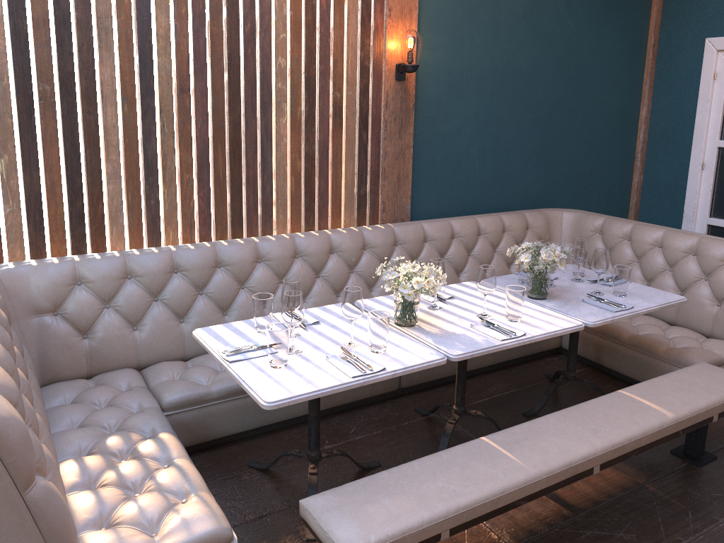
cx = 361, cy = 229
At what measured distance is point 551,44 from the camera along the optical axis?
4822 mm

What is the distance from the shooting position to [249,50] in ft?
11.6

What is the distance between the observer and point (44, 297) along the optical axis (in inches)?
118

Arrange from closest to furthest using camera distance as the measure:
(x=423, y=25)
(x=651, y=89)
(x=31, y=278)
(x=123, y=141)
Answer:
(x=31, y=278) → (x=123, y=141) → (x=423, y=25) → (x=651, y=89)

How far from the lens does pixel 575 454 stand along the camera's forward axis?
233 centimetres

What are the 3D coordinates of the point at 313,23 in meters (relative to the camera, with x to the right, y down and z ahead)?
(-0.29, -1.22, 3.72)

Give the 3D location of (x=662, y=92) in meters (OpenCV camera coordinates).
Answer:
(2.60, -1.18, 5.42)

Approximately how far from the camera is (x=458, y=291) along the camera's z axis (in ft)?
11.0

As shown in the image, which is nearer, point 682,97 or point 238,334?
point 238,334

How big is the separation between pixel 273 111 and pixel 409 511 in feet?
8.06

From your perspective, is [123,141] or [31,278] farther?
[123,141]

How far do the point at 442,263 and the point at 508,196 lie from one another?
208cm

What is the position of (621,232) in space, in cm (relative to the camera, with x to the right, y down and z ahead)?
(184, 2, 444)

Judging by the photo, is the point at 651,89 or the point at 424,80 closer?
the point at 424,80

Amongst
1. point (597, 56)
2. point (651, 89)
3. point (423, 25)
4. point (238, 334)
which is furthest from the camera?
point (651, 89)

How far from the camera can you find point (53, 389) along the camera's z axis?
2910mm

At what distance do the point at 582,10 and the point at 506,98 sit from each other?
1023mm

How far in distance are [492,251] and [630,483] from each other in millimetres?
1952

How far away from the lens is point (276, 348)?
7.60 feet

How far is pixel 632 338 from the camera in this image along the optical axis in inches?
149

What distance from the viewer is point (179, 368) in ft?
10.5

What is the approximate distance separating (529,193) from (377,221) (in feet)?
4.84

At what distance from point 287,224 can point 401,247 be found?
2.53 ft
